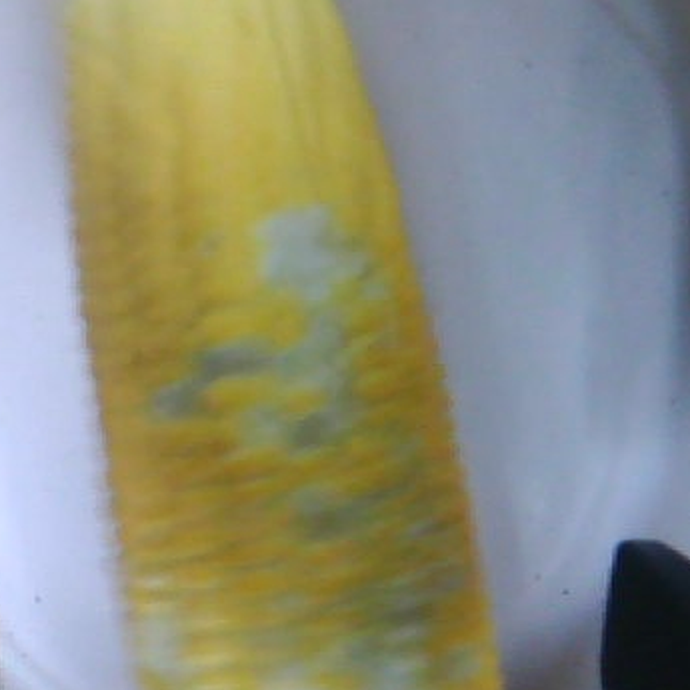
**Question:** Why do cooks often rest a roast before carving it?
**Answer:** Resting lets the juices settle back through the meat, so less runs out when it is cut.

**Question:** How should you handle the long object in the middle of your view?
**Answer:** I should grip it gently but firmly around its sides, since its bumpy surface could be damaged by squeezing too hard.

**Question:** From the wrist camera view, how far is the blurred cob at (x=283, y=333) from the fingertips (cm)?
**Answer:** 3.7 cm.

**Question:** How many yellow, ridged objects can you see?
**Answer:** I can see one yellow, ridged object.

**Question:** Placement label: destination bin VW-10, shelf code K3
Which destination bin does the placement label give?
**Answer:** Bin VW-10

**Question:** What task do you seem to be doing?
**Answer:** Possibly picking up or placing a corn cob

